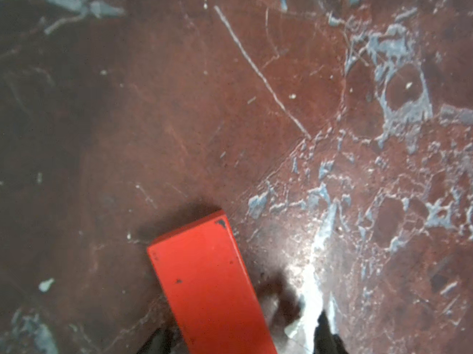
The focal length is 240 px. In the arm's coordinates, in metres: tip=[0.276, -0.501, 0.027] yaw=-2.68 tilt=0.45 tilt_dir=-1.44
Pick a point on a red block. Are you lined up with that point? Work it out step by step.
Red block: at (213, 306)
Spot straight below the gripper: (240, 336)
Error right in the image ≈ -0.010 m
Error up in the image ≈ 0.015 m
Image right, in the arm's axes = (cos(yaw), sin(yaw)) = (cos(-2.68), sin(-2.68)) = (-0.895, -0.445)
Image up, in the arm's axes = (-sin(yaw), cos(yaw)) = (0.445, -0.895)
Move = error right × image right + error up × image up = -0.010 × (-0.895, -0.445) + 0.015 × (0.445, -0.895) = (0.016, -0.009) m
Goal = tip + move = (0.276, -0.501) + (0.016, -0.009) = (0.292, -0.510) m
Distance to move = √(0.016² + (-0.009)²) = 0.018 m
Lined up (within 0.02 m)? 0.018 < 0.02, so yes
